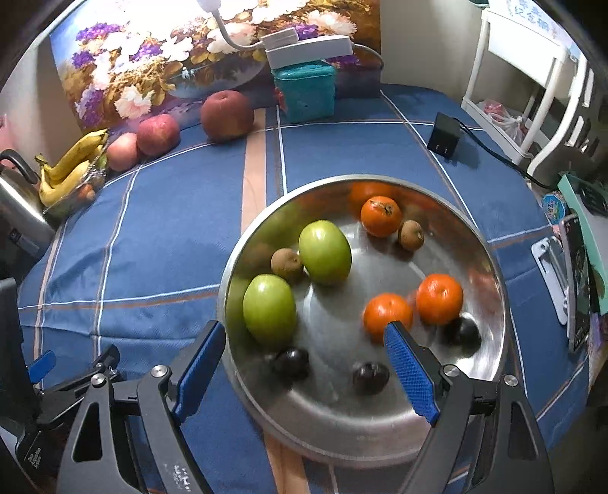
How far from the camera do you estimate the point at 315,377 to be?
0.16m

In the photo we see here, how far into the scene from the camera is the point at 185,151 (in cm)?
29.4

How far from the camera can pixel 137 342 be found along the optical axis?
177 mm

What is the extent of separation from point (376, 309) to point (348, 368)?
2.03 inches

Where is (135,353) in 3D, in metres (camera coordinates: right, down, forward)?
(-0.165, 0.090, 0.173)

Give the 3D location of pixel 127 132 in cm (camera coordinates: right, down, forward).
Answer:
(-30.9, -22.6, 27.5)

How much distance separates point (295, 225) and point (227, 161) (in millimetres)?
146

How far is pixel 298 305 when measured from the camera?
0.611 ft

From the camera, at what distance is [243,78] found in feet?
0.93

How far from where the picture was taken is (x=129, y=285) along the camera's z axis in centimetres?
20.5

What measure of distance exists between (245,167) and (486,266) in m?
0.28

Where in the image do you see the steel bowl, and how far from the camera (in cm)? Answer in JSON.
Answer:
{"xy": [490, 250], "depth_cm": 15.6}

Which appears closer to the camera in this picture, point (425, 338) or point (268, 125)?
point (425, 338)

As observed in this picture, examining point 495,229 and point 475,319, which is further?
point 495,229

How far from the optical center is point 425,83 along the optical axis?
356 mm

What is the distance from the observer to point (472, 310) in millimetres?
163

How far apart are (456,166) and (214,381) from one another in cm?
36.7

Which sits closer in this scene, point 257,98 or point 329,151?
point 329,151
